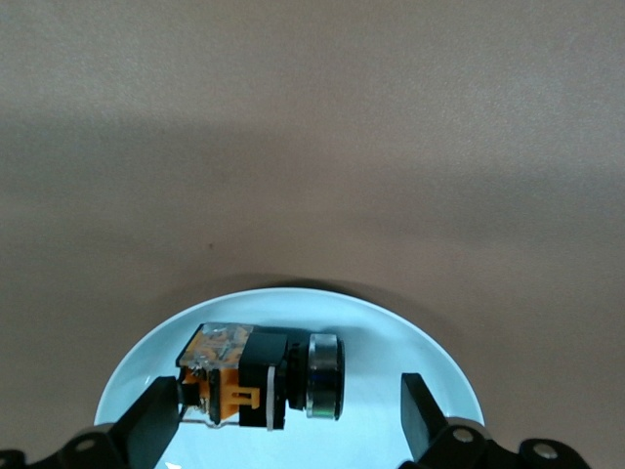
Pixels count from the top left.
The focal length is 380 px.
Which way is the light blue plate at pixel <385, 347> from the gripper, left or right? Right.
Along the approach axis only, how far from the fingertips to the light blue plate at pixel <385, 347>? 14 mm.
